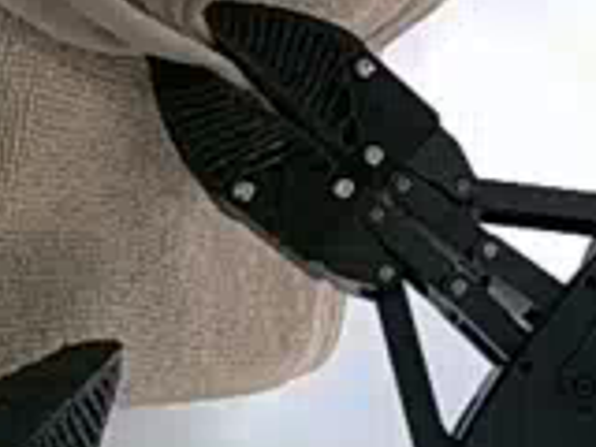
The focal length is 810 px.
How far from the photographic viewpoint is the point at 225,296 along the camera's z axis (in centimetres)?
29.1

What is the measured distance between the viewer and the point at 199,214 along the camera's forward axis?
0.269m

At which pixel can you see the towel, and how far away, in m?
(117, 236), 0.250 m

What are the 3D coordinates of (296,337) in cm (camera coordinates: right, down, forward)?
(0.1, 4.3, 32.0)

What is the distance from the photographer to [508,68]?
0.452 m

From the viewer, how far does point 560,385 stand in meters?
0.194

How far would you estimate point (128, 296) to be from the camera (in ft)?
0.855

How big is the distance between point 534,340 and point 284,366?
0.463 feet

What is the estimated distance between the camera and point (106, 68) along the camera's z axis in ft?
0.745

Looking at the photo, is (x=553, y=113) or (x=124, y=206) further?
(x=553, y=113)

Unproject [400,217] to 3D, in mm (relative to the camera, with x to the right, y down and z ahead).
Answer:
(27, -2, 208)

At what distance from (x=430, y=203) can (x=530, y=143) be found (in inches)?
13.27

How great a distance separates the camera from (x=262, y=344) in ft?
1.017

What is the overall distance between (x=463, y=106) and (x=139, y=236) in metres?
0.222

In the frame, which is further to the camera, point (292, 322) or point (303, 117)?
point (292, 322)

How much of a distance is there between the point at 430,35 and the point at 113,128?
0.606 feet

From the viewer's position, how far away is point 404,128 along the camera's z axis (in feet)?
0.698

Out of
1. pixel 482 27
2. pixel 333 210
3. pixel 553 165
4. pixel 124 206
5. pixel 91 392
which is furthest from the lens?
pixel 553 165
